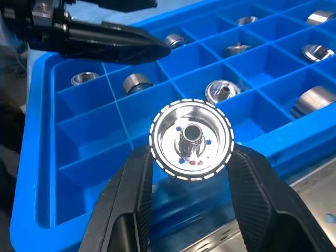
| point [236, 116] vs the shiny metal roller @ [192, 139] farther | Point [236, 116]. |
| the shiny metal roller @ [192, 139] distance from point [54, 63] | 7.7 inches. |
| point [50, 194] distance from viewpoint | 4.6 inches. |
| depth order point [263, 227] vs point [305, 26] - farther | Point [305, 26]. |
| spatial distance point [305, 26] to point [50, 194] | 10.7 inches. |
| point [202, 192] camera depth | 4.4 inches. |
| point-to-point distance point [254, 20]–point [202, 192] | 9.2 inches. |
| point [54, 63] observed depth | 8.5 inches. |
